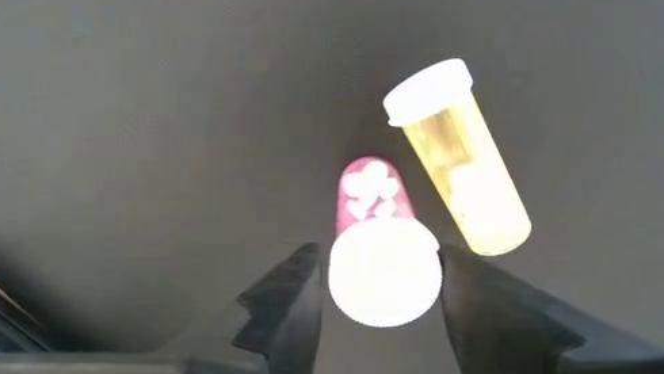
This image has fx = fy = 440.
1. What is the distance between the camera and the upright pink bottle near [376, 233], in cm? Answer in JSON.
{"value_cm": 9.6}
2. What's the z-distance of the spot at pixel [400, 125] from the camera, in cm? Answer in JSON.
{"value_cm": 13.4}
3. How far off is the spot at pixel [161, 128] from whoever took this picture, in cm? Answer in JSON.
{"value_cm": 14.7}
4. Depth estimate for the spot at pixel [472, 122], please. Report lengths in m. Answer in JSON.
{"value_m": 0.133}
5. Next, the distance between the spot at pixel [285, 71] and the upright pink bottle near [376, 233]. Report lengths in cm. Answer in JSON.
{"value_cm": 7.0}
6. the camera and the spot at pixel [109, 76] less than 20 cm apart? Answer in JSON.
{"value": true}
